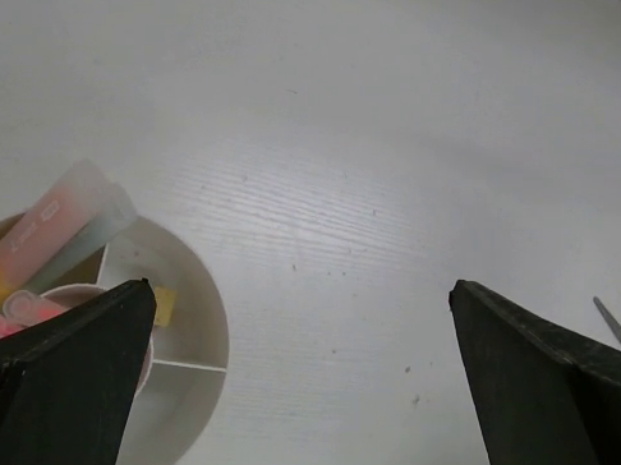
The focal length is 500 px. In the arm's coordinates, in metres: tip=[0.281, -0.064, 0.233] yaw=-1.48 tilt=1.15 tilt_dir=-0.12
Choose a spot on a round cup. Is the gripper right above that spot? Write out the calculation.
Round cup: at (69, 295)
Spot straight below the gripper: (208, 315)
Offset right in the picture ≈ -0.068 m
Offset up in the picture ≈ 0.006 m
Picture right, in the arm's axes = (cos(yaw), sin(yaw)) = (cos(-1.48), sin(-1.48)) = (0.091, -0.996)
Picture up, in the arm's axes = (-sin(yaw), cos(yaw)) = (0.996, 0.091)
Move = offset right * picture right + offset up * picture up = -0.068 * (0.091, -0.996) + 0.006 * (0.996, 0.091) = (0.000, 0.068) m
Target = tip + move = (0.281, -0.064) + (0.000, 0.068) = (0.281, 0.004) m
Length of the move = sqrt(0.000^2 + 0.068^2) = 0.068 m
Lined up (within 0.02 m)? 0.068 >= 0.02, so no
